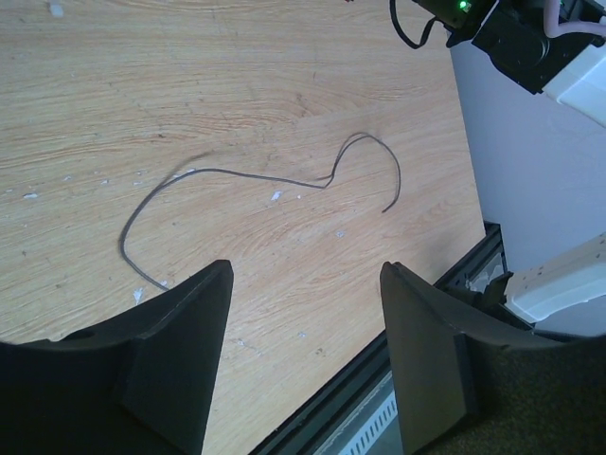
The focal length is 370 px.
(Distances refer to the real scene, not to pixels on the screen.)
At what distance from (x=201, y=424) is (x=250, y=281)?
0.975 ft

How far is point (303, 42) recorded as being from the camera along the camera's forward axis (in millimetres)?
469

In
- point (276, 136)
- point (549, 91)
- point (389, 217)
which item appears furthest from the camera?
point (389, 217)

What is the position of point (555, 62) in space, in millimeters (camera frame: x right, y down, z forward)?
(201, -130, 294)

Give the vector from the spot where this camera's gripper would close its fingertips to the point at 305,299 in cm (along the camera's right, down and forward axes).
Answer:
(0.9, 7.2, 30.5)

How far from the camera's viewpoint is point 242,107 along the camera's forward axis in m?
0.41

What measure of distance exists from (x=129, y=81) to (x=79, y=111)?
0.171 ft

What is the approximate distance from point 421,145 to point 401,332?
0.59 metres

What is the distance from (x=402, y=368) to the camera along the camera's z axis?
0.11 meters

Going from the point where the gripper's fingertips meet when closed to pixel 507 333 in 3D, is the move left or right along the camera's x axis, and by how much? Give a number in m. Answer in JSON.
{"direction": "right", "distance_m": 0.048}

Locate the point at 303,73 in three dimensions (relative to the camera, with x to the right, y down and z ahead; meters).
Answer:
(0.000, -0.191, 0.467)

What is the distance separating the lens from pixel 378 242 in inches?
21.87

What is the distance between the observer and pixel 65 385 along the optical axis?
52 millimetres

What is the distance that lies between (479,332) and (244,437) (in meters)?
0.39

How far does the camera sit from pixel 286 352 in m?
0.43

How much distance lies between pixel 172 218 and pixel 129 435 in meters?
0.29

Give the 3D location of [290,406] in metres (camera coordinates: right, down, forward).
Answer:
(-0.015, 0.213, 0.433)

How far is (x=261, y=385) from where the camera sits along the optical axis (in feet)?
1.34

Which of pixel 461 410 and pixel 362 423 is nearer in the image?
pixel 461 410

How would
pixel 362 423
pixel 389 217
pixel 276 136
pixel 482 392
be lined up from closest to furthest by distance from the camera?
pixel 482 392 < pixel 276 136 < pixel 362 423 < pixel 389 217

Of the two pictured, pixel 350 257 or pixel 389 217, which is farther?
pixel 389 217

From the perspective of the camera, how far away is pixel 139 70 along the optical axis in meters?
0.33

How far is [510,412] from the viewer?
5.7cm

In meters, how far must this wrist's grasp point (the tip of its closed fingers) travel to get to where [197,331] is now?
0.05

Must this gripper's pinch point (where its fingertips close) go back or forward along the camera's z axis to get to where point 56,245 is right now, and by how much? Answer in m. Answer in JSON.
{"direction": "forward", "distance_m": 0.136}

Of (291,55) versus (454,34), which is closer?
(454,34)
